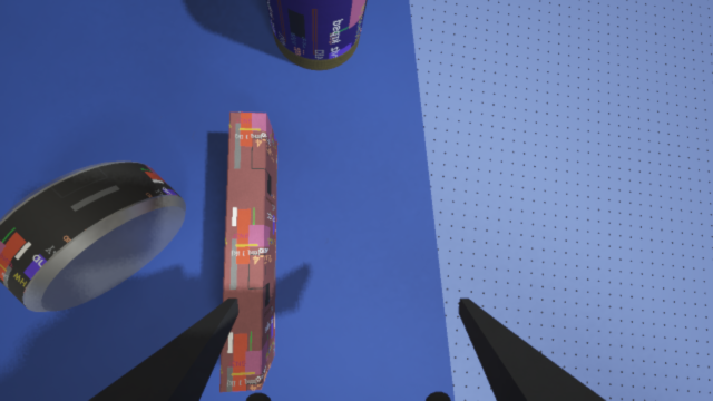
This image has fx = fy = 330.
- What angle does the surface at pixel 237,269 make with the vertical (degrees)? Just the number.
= 90
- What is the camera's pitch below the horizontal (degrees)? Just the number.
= 79
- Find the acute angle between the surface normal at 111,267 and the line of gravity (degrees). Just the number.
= 90
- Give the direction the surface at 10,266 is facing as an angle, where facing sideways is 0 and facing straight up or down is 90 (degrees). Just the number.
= 61
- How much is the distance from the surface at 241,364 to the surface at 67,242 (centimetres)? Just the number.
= 9.6
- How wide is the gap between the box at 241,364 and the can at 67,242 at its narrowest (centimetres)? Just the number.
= 2.9
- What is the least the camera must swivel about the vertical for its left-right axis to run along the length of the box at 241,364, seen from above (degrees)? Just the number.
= 89
